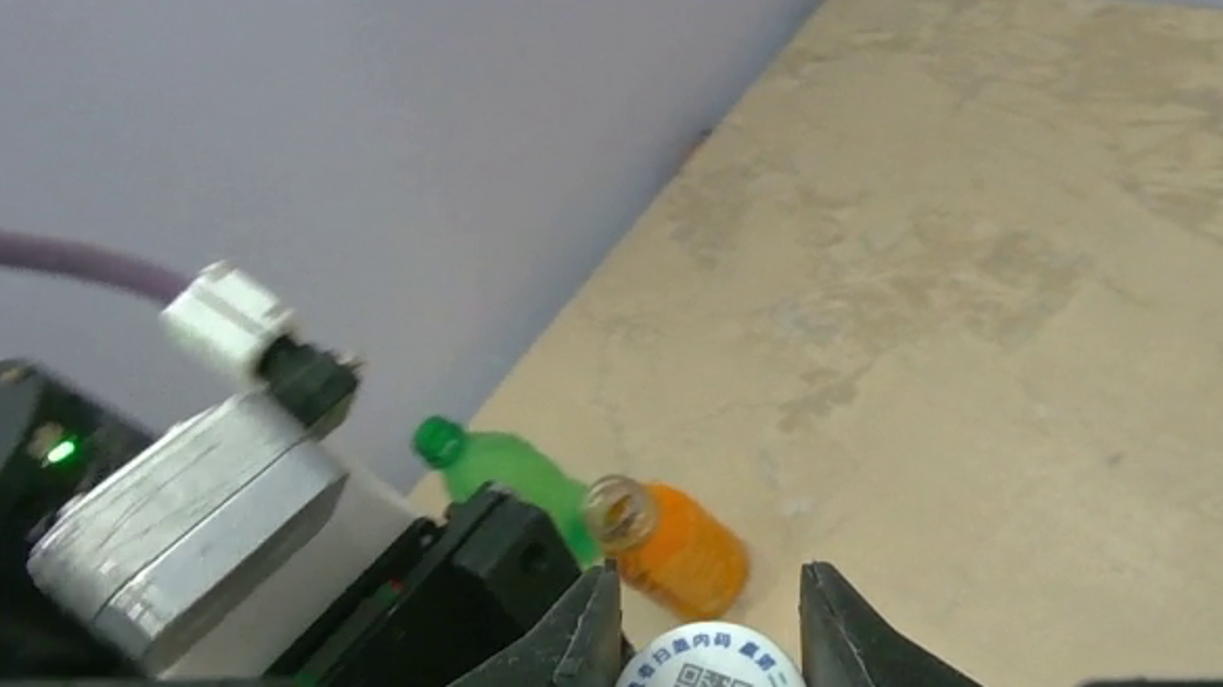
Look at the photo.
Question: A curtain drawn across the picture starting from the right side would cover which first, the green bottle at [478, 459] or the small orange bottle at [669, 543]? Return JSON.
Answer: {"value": "the small orange bottle"}

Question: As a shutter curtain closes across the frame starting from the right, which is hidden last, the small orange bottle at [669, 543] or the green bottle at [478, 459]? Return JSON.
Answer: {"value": "the green bottle"}

